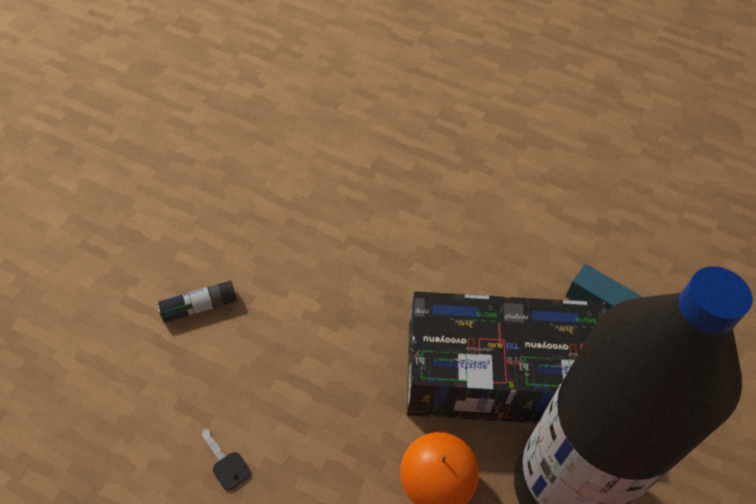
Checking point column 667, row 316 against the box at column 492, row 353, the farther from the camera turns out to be the box at column 492, row 353.
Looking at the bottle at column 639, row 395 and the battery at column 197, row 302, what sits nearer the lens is the bottle.
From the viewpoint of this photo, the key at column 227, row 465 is 61.5 cm away.
